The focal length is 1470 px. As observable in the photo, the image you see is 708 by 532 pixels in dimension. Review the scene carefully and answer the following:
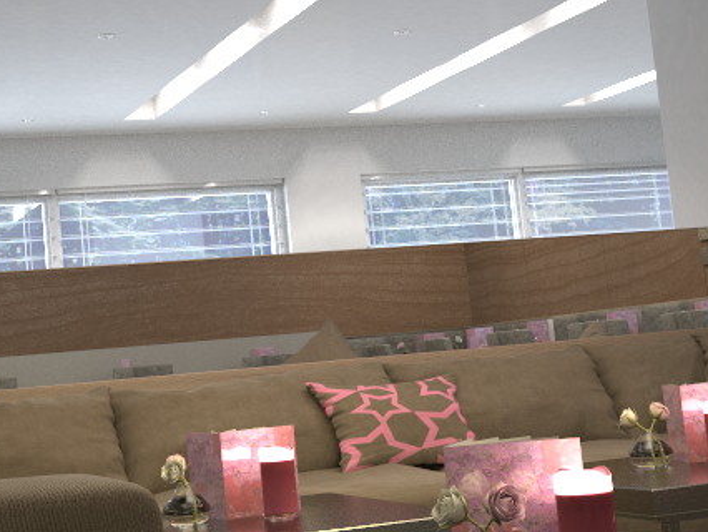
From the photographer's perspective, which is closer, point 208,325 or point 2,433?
point 2,433

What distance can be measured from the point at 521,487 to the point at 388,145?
32.7 ft

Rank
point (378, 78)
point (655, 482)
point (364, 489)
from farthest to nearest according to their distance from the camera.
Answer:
point (378, 78)
point (364, 489)
point (655, 482)

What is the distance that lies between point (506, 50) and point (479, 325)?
4.94 m

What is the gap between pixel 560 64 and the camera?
982cm

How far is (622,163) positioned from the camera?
12.5 metres

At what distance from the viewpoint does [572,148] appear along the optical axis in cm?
1226

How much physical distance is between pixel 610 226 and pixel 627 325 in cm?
793

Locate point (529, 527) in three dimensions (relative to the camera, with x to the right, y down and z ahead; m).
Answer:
(0.20, 0.30, 1.73)

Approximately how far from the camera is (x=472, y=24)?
8.32m

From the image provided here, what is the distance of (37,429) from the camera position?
3.64 meters

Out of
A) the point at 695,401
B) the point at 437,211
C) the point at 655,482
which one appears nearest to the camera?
the point at 655,482

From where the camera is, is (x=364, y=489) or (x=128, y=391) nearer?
(x=364, y=489)

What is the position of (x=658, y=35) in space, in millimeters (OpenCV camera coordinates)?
(1281, -975, 6314)

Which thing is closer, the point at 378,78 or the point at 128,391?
the point at 128,391

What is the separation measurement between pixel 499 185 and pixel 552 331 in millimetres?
7504

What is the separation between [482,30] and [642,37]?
124cm

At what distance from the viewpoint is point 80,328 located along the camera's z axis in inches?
159

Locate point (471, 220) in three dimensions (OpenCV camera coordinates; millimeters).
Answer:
(939, -374, 12020)

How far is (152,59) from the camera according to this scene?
8.33 meters

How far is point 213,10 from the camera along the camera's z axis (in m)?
7.37

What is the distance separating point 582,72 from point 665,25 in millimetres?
3959

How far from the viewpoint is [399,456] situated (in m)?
3.86
